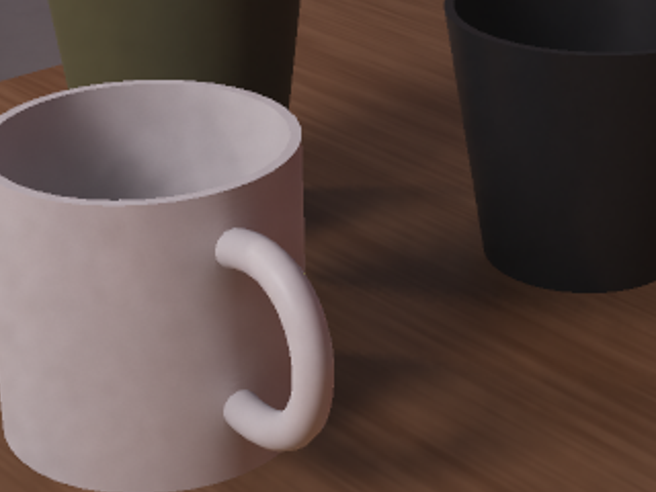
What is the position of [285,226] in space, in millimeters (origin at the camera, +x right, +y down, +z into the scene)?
(-10, -5, 453)

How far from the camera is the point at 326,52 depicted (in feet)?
2.464

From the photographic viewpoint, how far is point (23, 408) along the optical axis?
0.465 m

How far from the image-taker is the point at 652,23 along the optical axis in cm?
57.9

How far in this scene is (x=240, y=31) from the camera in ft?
1.767

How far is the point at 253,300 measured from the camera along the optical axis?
0.449 m

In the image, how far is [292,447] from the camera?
43.7cm

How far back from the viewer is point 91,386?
1.469 ft

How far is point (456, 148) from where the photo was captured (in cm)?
65.6

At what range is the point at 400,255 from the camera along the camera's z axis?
57.9 cm
